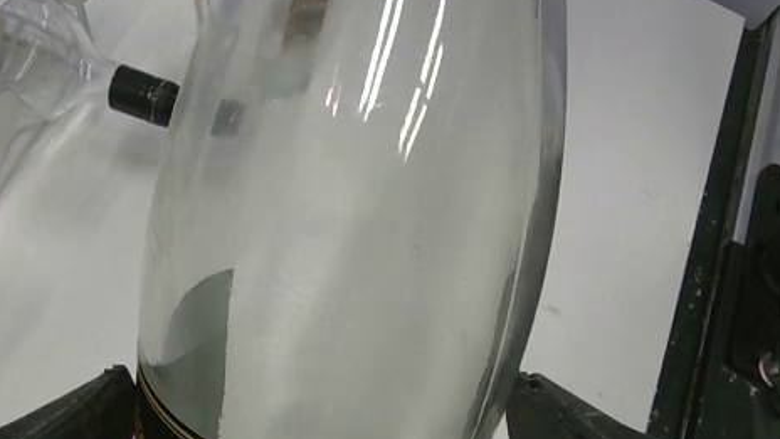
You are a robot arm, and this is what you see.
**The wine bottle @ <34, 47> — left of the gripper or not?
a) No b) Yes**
b)

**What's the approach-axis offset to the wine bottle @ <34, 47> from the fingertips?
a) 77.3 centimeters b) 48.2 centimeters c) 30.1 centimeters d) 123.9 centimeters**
c)

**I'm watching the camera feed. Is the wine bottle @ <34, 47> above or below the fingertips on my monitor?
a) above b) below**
a)

